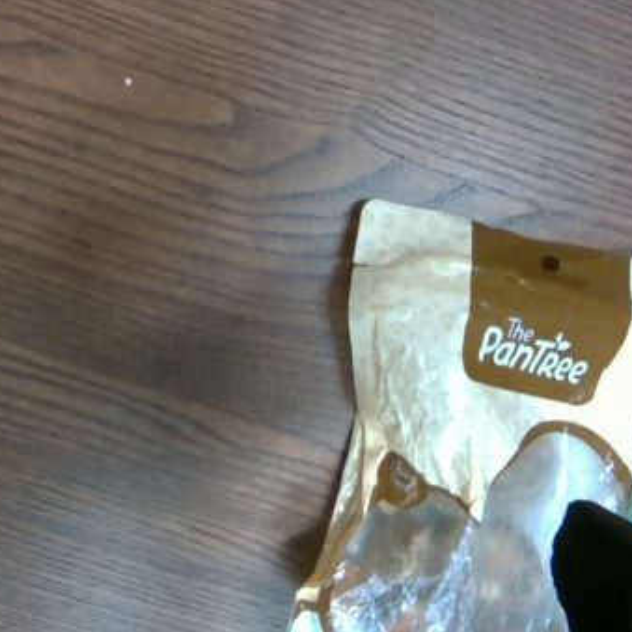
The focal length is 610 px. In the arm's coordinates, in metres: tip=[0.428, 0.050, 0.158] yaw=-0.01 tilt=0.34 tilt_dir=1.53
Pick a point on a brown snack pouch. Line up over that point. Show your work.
Brown snack pouch: pixel (530, 340)
Going straight down, the gripper lands at: (251, 349)
Gap right in the image ≈ 0.105 m
Gap up in the image ≈ 0.009 m
Image right, in the arm's axes = (cos(yaw), sin(yaw)) = (cos(-0.01), sin(-0.01)) = (1.000, -0.010)
Image up, in the arm's axes = (-sin(yaw), cos(yaw)) = (0.010, 1.000)
Move = gap right * image right + gap up * image up = 0.105 * (1.000, -0.010) + 0.009 * (0.010, 1.000) = (0.105, 0.008) m
New position = tip + move = (0.428, 0.050) + (0.105, 0.008) = (0.533, 0.058) m
Distance to move = sqrt(0.105^2 + 0.008^2) = 0.105 m
Lined up before moving (within 0.02 m)? 0.105 >= 0.02, so no
